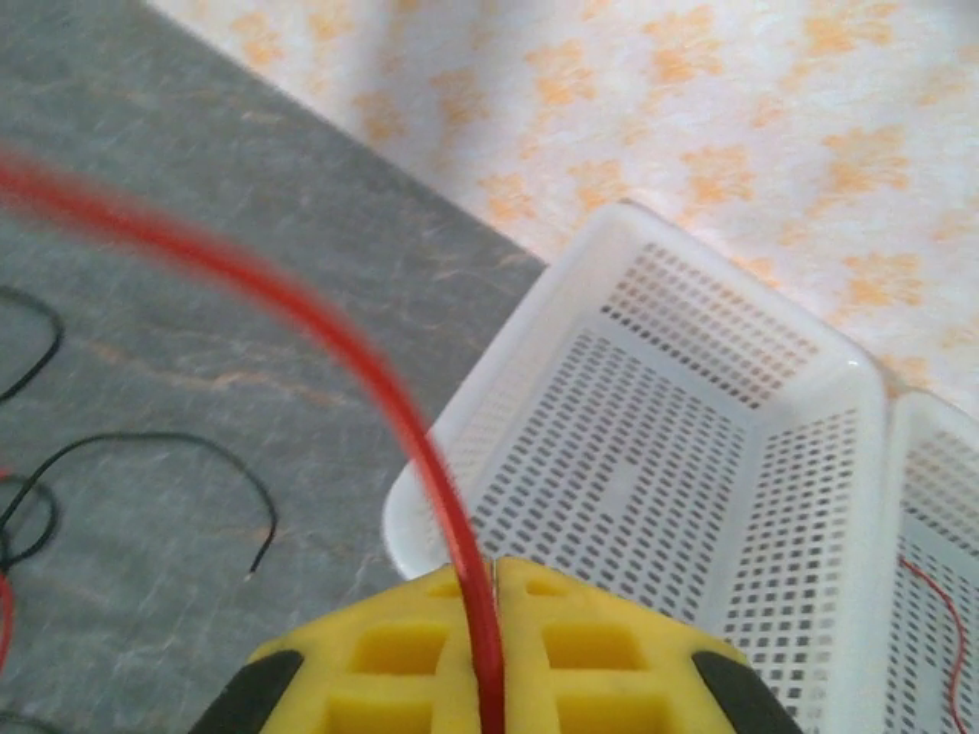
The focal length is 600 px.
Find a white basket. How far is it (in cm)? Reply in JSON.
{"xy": [664, 436], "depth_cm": 49.2}
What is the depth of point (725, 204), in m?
0.458
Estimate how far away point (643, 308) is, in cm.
52.0
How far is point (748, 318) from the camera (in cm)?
48.9
